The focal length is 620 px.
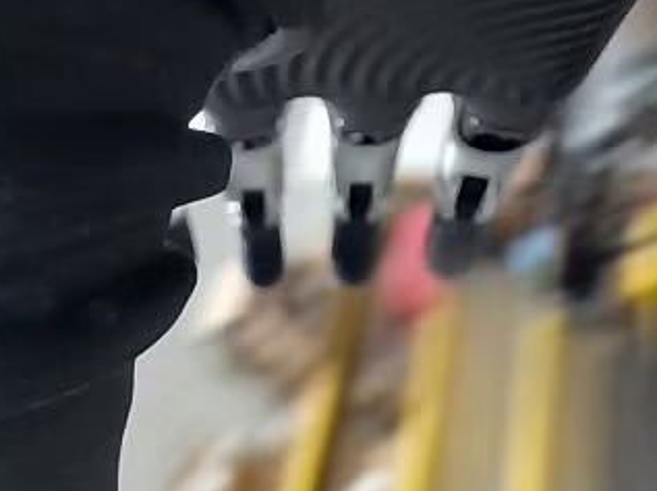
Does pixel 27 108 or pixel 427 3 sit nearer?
pixel 27 108

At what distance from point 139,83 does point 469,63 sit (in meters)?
0.05

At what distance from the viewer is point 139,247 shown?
64 mm

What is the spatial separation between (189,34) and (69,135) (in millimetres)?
14

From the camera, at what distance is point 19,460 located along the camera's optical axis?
0.203ft

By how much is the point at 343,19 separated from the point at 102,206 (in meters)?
0.04

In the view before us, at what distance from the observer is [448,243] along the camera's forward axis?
0.530 ft

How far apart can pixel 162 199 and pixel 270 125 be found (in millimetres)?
63

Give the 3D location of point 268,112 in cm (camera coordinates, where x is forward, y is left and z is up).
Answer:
(11.4, 1.1, 2.3)

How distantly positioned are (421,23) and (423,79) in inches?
0.65

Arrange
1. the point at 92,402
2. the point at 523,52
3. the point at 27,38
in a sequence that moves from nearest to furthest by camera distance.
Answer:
the point at 27,38 → the point at 92,402 → the point at 523,52

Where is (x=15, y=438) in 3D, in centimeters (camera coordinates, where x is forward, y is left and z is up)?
(6.1, 3.2, -2.0)

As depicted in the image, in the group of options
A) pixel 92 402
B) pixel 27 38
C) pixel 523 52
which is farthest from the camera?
pixel 523 52

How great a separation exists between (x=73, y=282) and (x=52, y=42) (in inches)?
0.86

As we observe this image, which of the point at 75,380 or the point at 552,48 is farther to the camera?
the point at 552,48

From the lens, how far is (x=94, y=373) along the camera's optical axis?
62 millimetres

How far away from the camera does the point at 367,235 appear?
0.17 m

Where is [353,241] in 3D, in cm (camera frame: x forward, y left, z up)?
(17.4, -0.6, 0.1)

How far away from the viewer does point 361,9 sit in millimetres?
76

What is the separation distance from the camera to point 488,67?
0.09 m

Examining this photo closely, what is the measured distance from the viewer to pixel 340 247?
0.18m

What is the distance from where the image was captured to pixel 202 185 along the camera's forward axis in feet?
0.22
